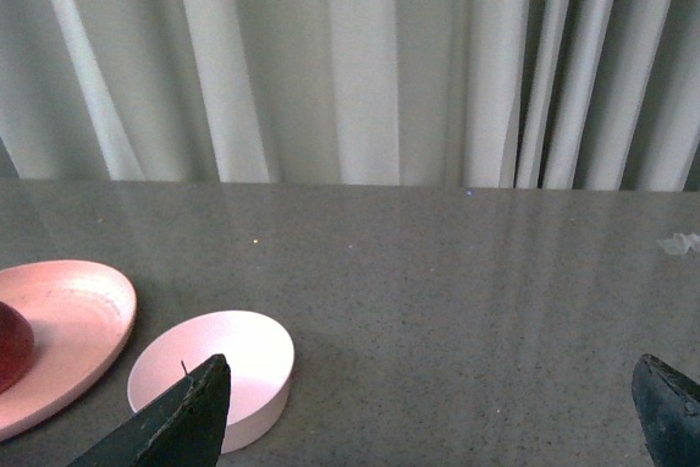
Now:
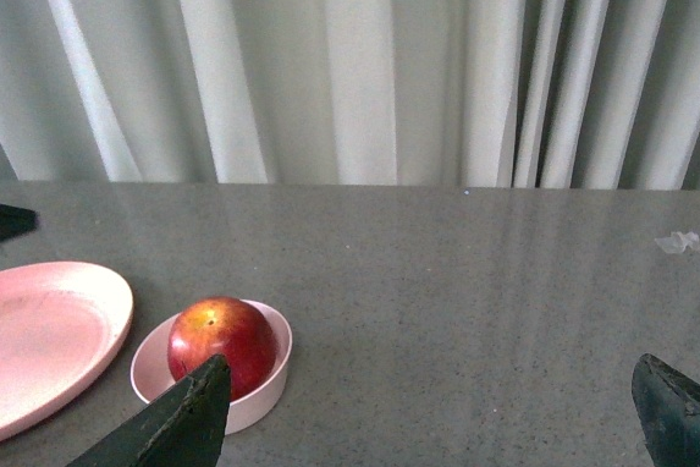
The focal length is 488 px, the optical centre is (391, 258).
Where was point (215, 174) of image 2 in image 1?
[217, 173]
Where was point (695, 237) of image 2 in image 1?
[697, 239]
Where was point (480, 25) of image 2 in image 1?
[484, 25]
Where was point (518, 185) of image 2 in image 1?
[520, 185]
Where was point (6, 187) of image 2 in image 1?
[7, 185]
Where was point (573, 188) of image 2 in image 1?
[575, 190]
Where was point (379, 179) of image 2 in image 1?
[381, 179]
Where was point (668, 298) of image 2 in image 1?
[671, 300]
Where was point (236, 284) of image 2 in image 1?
[239, 283]
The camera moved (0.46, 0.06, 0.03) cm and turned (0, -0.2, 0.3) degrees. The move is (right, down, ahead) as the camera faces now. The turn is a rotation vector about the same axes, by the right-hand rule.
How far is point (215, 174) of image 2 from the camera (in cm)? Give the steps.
Match in image 1: (217, 173)
Lens distortion: small
Without the rotation = (217, 173) rotated by (0, 0.2, -0.3) degrees = (218, 174)
Shift in x = 218 − 215 = 3 px, too small to triangulate
Estimated depth ≈ 75.4 cm
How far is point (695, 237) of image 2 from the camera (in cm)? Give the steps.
Match in image 1: (697, 239)
Lens distortion: small
Without the rotation = (697, 239) rotated by (0, 0.2, -0.3) degrees = (699, 237)
Shift in x = 699 − 695 = 4 px, too small to triangulate
Estimated depth ≈ 59.4 cm
